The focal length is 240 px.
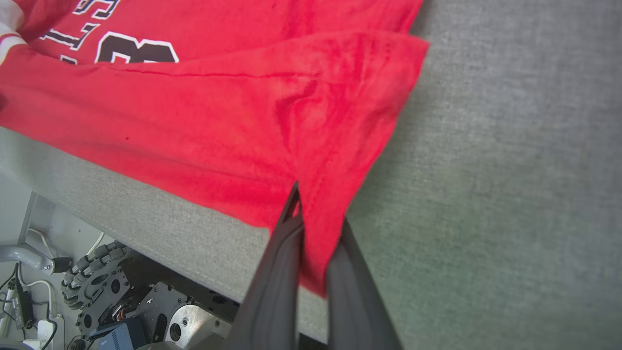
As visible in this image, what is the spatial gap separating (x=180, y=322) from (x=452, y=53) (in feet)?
1.604

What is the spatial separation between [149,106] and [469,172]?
0.596 feet

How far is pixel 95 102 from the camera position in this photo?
0.162 metres

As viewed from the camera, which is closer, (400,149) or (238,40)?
(400,149)

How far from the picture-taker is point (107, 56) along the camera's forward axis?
6.65 inches

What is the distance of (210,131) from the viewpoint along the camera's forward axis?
0.444ft

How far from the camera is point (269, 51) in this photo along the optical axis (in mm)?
122

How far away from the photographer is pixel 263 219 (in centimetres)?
12.4

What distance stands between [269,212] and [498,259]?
105 millimetres

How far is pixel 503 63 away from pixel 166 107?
0.583 feet

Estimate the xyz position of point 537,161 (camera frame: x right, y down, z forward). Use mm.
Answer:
(94, -5, 95)

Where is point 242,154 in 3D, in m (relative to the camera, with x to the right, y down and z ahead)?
(-0.036, -0.010, 0.128)

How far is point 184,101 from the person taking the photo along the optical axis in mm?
140

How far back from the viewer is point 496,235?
3.90 inches

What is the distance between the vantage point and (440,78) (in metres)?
0.108

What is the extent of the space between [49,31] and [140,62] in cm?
13.4

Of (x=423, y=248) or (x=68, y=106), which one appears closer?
(x=423, y=248)

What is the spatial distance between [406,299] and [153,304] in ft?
1.546

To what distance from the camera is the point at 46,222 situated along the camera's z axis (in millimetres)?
722

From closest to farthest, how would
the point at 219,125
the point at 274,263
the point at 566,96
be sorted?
1. the point at 274,263
2. the point at 566,96
3. the point at 219,125

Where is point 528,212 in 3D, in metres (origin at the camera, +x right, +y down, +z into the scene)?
(0.091, 0.016, 0.095)

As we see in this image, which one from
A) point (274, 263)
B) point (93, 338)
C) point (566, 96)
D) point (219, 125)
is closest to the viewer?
point (274, 263)

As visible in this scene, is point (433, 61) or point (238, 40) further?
point (238, 40)
